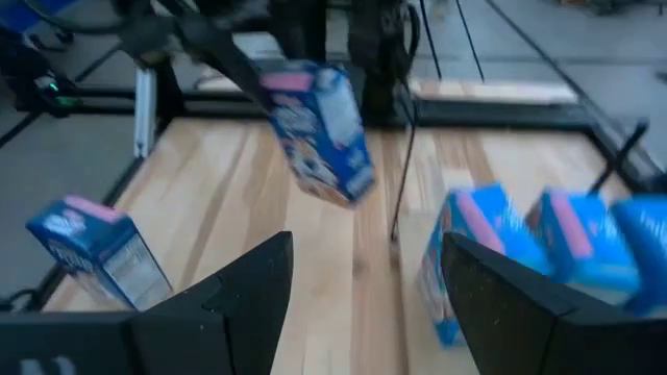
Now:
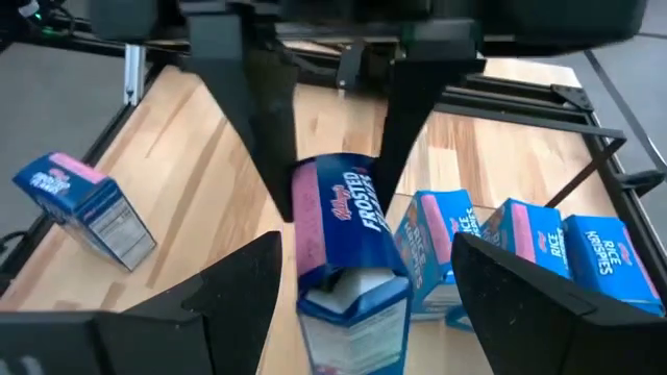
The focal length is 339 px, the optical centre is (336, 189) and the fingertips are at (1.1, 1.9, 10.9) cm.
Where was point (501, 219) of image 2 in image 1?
[542, 213]
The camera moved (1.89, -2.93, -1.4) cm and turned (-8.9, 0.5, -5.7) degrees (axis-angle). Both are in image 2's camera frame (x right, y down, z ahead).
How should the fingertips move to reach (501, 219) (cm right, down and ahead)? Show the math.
Same point in image 1: (542, 213)
Lens distortion: small
Without the rotation = (542, 213) rotated by (8.9, -0.5, 5.7) degrees = (536, 180)
Shift in y = 180 - 219 = -39 px
Pixels from centre = 180 - 189 = -9 px
Depth = (focal length × move down - pixels from centre × move ahead) / shift = (339 × (-2.93) - (-9) × (-1.4)) / (-39) = (-993.27 - 12.6) / (-39) = -1005.87 / (-39) = 25.8 cm
Right of the camera = (x - centre x) × depth / focal length = (501 - 336) × 25.8 / 339 = 12.6 cm
Down from the camera = (y - centre y) × depth / focal length = (219 - 189) × 25.8 / 339 = 2.3 cm
Offset = (right, down, depth) - fingertips = (12.6, 2.3, 25.8) - (1.1, 1.9, 10.9) = (11.5, 0.4, 14.9) cm
Would the fingertips close on that exact spot? no
